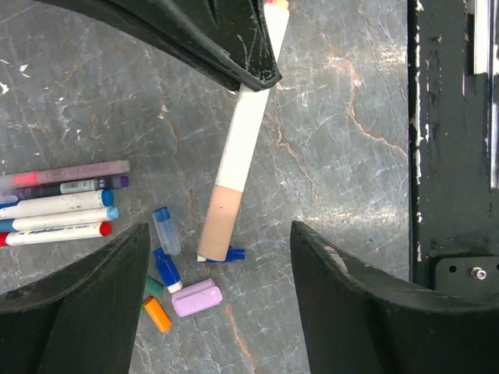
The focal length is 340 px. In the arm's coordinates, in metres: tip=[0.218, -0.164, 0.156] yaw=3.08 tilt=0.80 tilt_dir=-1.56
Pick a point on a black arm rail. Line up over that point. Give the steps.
Black arm rail: pixel (465, 140)
Where the gripper would land: (219, 230)
Offset right in the image ≈ 0.199 m
Offset up in the image ≈ 0.047 m
Image right, in the arm's axes = (cos(yaw), sin(yaw)) = (cos(3.08), sin(3.08)) = (-0.998, 0.062)
Image up, in the arm's axes = (-sin(yaw), cos(yaw)) = (-0.062, -0.998)
Move = offset right * image right + offset up * image up = 0.199 * (-0.998, 0.062) + 0.047 * (-0.062, -0.998) = (-0.202, -0.035) m
New position = tip + move = (0.218, -0.164) + (-0.202, -0.035) = (0.016, -0.199) m
Length of the move = sqrt((-0.202)^2 + (-0.035)^2) = 0.205 m
Lined up before the move (within 0.02 m)? 0.205 >= 0.02, so no
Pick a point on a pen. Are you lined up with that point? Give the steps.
Pen: pixel (242, 140)
Where the gripper would land: (219, 230)
Offset right in the image ≈ 0.011 m
Offset up in the image ≈ 0.040 m
Image right, in the arm's axes = (cos(yaw), sin(yaw)) = (cos(3.08), sin(3.08)) = (-0.998, 0.062)
Image up, in the arm's axes = (-sin(yaw), cos(yaw)) = (-0.062, -0.998)
Move = offset right * image right + offset up * image up = 0.011 * (-0.998, 0.062) + 0.040 * (-0.062, -0.998) = (-0.013, -0.039) m
New position = tip + move = (0.218, -0.164) + (-0.013, -0.039) = (0.205, -0.203) m
Length of the move = sqrt((-0.013)^2 + (-0.039)^2) = 0.041 m
Lined up (within 0.02 m)? 0.041 >= 0.02, so no
